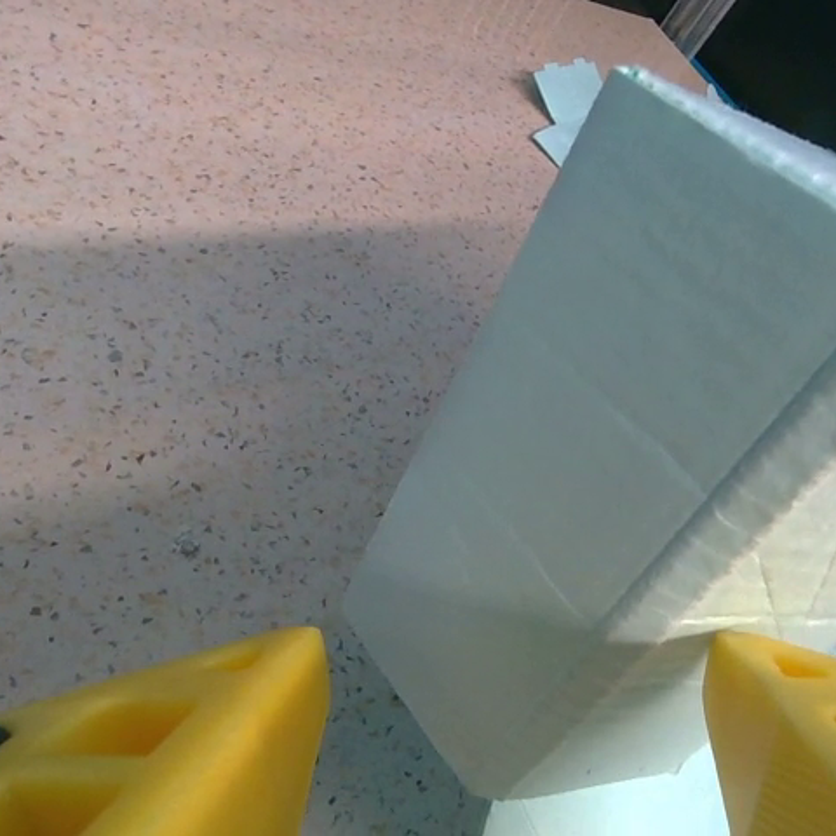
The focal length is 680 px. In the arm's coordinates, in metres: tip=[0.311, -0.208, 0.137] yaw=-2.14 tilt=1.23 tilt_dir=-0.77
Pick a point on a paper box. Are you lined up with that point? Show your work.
Paper box: at (681, 401)
Where the gripper would land if lowered straight down: (420, 728)
Error right in the picture ~ 0.001 m
Error up in the picture ~ 0.019 m
Picture right, in the arm's axes = (cos(yaw), sin(yaw)) = (cos(-2.14), sin(-2.14)) = (-0.539, -0.842)
Picture up, in the arm's axes = (-sin(yaw), cos(yaw)) = (0.842, -0.539)
Move = error right * picture right + error up * picture up = 0.001 * (-0.539, -0.842) + 0.019 * (0.842, -0.539) = (0.015, -0.011) m
New position = tip + move = (0.311, -0.208) + (0.015, -0.011) = (0.326, -0.219) m
Distance to move = sqrt(0.015**2 + (-0.011)**2) = 0.019 m
Lined up (within 0.02 m)? 0.019 < 0.02, so yes
